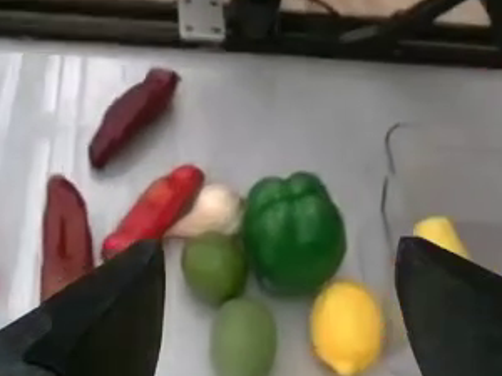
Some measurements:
In this image, is the green pepper seen at <290, 224> narrower than 9.2 cm?
A) No B) Yes
B) Yes
At what distance from the camera does the red pepper seen at <164, 201> appear?
A) 24 cm B) 14 cm C) 73 cm D) 42 cm
D) 42 cm
Estimate the real-world distance between the green pepper seen at <290, 224> and the red pepper seen at <164, 201>.
A) 6 cm B) 11 cm
B) 11 cm
i need the depth for the green pepper seen at <290, 224>
A) 74 cm B) 9 cm C) 37 cm D) 18 cm
C) 37 cm
